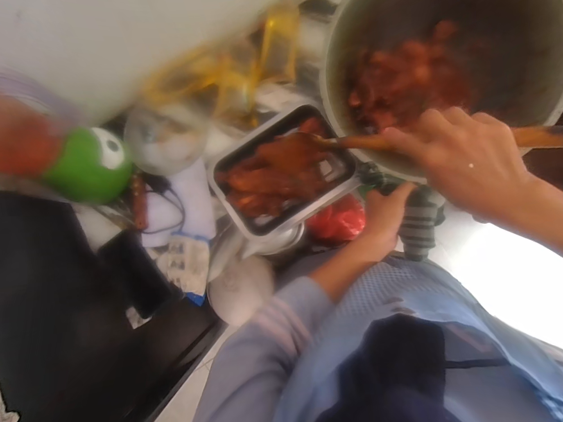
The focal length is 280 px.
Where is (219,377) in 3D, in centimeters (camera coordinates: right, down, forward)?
(-6.6, 17.7, 29.4)

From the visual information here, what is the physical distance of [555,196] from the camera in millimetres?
252

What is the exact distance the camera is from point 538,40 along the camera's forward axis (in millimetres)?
420

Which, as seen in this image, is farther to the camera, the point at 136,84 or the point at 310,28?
the point at 310,28

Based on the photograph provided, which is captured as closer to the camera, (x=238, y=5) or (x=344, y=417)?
(x=344, y=417)

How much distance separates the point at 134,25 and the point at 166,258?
0.398m

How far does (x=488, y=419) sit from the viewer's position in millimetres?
181

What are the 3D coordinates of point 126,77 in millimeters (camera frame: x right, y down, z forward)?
(-274, -236, 484)

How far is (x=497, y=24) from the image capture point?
17.49 inches

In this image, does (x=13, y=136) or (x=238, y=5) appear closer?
(x=13, y=136)

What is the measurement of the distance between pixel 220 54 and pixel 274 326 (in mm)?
506

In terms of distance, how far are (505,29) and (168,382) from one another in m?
1.010

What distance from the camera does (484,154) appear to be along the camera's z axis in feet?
0.842

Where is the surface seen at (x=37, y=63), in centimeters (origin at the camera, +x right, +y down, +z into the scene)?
(-34.5, -20.8, 38.7)

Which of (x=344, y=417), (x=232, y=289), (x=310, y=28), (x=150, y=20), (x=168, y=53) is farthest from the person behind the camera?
(x=232, y=289)

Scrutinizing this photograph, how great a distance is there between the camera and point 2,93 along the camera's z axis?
0.325 meters

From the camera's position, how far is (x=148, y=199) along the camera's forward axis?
0.540 metres

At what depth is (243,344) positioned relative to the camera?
0.322 m

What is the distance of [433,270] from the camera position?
437mm

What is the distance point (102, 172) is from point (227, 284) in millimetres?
633

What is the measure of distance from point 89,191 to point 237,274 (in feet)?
2.054

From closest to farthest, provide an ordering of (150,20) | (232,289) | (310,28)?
(150,20)
(310,28)
(232,289)

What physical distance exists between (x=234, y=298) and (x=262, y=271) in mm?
139
